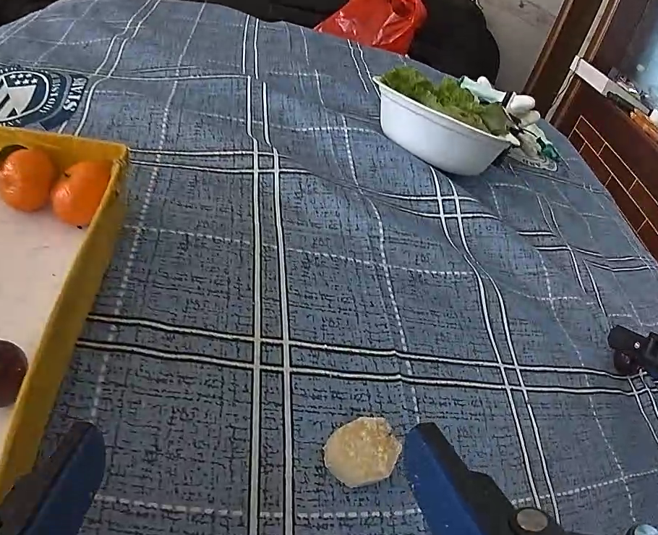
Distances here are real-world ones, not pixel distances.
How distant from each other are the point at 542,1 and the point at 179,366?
209.2 cm

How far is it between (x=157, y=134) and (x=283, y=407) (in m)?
0.233

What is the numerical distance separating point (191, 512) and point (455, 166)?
0.344 meters

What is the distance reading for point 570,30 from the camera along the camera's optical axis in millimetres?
1369

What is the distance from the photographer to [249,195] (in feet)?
0.983

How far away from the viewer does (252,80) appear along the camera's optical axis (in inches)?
15.77

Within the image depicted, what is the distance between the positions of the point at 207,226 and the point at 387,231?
12.1 cm

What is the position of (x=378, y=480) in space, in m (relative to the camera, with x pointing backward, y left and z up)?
(-0.174, -0.024, -0.089)

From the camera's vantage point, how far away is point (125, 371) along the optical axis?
0.596ft

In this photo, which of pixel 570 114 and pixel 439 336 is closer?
pixel 439 336

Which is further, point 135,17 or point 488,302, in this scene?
point 135,17

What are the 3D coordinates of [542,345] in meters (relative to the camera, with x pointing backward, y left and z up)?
(-0.291, -0.156, -0.052)

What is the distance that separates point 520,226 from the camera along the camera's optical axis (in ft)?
1.313

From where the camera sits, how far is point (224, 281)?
239 millimetres

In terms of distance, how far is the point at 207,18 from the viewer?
1.861 feet

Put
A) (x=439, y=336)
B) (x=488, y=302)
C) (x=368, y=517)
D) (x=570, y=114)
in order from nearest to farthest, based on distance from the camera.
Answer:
(x=368, y=517) < (x=439, y=336) < (x=488, y=302) < (x=570, y=114)

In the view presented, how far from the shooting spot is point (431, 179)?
14.43 inches

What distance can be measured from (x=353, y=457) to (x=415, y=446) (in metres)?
0.077

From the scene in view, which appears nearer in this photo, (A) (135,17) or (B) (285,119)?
(B) (285,119)

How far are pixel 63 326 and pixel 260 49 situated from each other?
48.6cm

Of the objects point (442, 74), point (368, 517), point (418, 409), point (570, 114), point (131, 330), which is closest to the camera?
point (368, 517)

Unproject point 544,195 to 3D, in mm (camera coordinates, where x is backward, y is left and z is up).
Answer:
(-480, -257, 87)

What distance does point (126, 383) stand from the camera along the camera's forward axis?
0.584 feet
